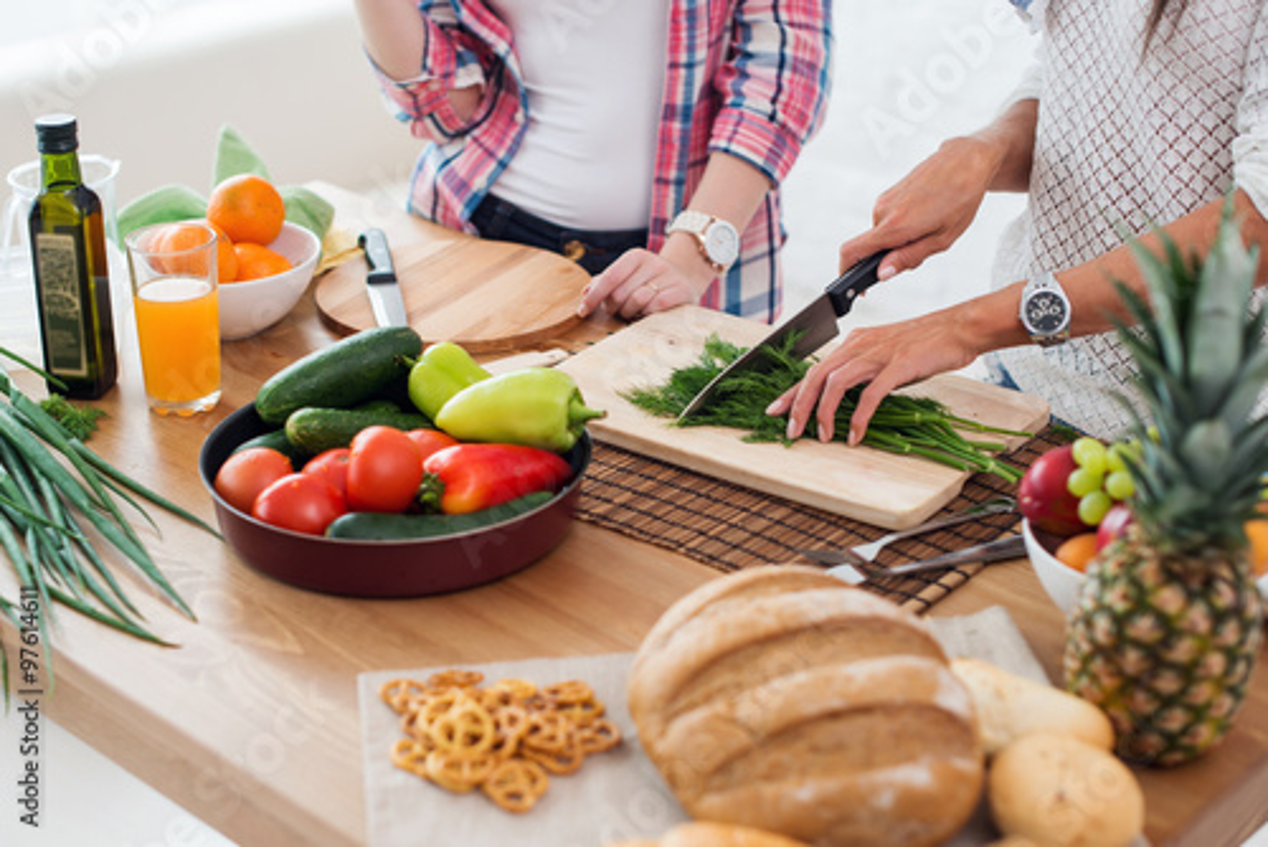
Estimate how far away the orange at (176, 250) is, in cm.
152.5
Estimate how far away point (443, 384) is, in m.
1.352
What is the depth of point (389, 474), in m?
1.157
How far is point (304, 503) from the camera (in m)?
1.150
